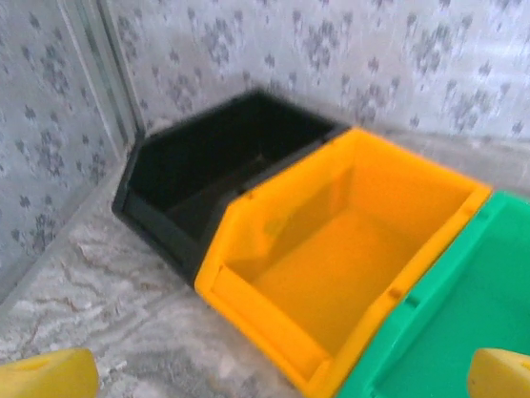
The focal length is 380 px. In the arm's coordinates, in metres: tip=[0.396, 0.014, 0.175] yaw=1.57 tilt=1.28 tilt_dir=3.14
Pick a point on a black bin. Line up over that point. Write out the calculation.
Black bin: pixel (206, 162)
Where the gripper would land: below the picture
Gap right in the picture ≈ -0.073 m
Gap up in the picture ≈ 0.274 m
Picture right, in the arm's axes = (cos(yaw), sin(yaw)) = (cos(1.57), sin(1.57)) = (0.001, 1.000)
Picture up, in the arm's axes = (-sin(yaw), cos(yaw)) = (-1.000, 0.001)
Move = gap right * picture right + gap up * picture up = -0.073 * (0.001, 1.000) + 0.274 * (-1.000, 0.001) = (-0.274, -0.073) m
Goal = tip + move = (0.396, 0.014) + (-0.274, -0.073) = (0.122, -0.059) m
Distance to move = sqrt((-0.274)^2 + (-0.073)^2) = 0.284 m
Lined up before the move (within 0.02 m)? 0.284 >= 0.02, so no
